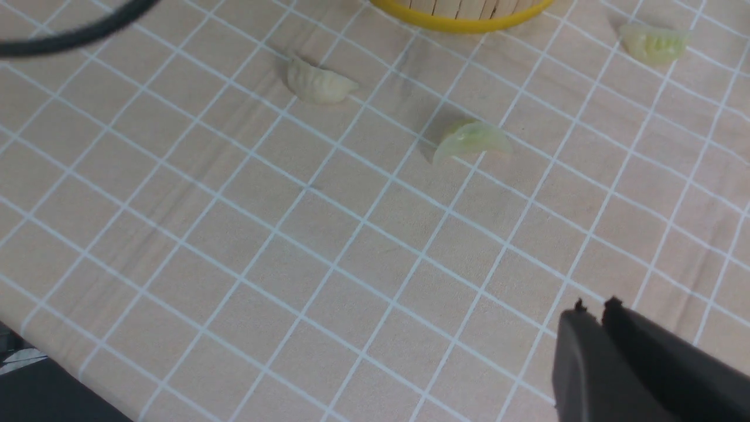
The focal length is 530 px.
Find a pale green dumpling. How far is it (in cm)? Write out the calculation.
Position in the image: (472, 136)
Edge pixels: (440, 143), (505, 134)
Span in the image = sqrt((505 - 440)^2 + (143 - 134)^2) = 66 px
True span ≈ 4.8 cm
Distance from the camera = focal length * true span / span in the image = 530 * 4.8 / 66 = 38.5 cm
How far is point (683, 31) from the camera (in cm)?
45.8
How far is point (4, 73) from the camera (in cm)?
39.8
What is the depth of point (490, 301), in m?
0.370
